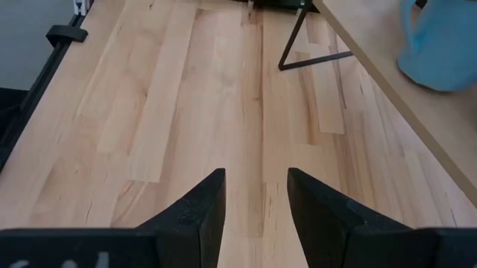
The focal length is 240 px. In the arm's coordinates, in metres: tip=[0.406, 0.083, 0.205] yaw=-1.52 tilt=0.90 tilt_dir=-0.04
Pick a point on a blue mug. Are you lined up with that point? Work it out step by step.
Blue mug: pixel (437, 58)
Spot straight below the gripper: (226, 240)
Error right in the image ≈ 0.187 m
Error up in the image ≈ 0.142 m
Image right, in the arm's axes = (cos(yaw), sin(yaw)) = (cos(-1.52), sin(-1.52)) = (0.051, -0.999)
Image up, in the arm's axes = (-sin(yaw), cos(yaw)) = (0.999, 0.051)
Move = error right × image right + error up × image up = 0.187 × (0.051, -0.999) + 0.142 × (0.999, 0.051) = (0.151, -0.180) m
Target = tip + move = (0.406, 0.083) + (0.151, -0.180) = (0.557, -0.097) m
Distance to move = √(0.151² + (-0.180)²) = 0.235 m
Lined up (within 0.02 m)? 0.235 ≥ 0.02, so no
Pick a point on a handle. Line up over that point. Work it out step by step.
Handle: pixel (406, 19)
Spot straight below the gripper: (226, 240)
Error right in the image ≈ 0.169 m
Error up in the image ≈ 0.190 m
Image right, in the arm's axes = (cos(yaw), sin(yaw)) = (cos(-1.52), sin(-1.52)) = (0.051, -0.999)
Image up, in the arm's axes = (-sin(yaw), cos(yaw)) = (0.999, 0.051)
Move = error right × image right + error up × image up = 0.169 × (0.051, -0.999) + 0.190 × (0.999, 0.051) = (0.198, -0.159) m
Target = tip + move = (0.406, 0.083) + (0.198, -0.159) = (0.604, -0.076) m
Distance to move = √(0.198² + (-0.159)²) = 0.254 m
Lined up to begin with (within 0.02 m)? 0.254 ≥ 0.02, so no
